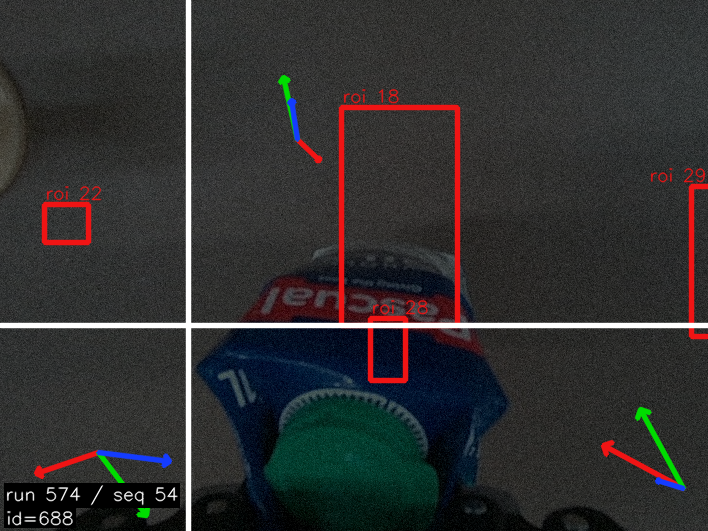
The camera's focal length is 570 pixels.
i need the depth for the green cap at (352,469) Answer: 5 inches
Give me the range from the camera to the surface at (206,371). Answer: 5 inches
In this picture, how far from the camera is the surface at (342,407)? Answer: 5 inches
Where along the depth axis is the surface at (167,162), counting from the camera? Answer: 16 inches
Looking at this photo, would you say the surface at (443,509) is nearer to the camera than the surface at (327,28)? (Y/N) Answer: Y
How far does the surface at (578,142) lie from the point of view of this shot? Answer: 15 inches
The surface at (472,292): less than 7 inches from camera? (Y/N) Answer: N
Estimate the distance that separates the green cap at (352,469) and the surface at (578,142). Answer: 13 inches
